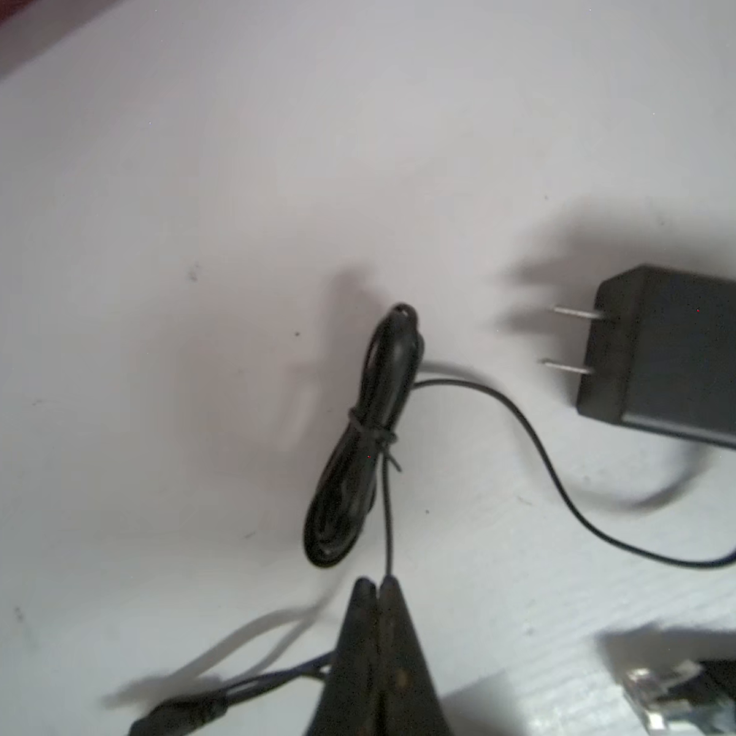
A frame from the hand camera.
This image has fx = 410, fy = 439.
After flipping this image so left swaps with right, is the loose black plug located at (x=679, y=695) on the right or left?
Left

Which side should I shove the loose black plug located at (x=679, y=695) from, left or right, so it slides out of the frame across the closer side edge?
Left

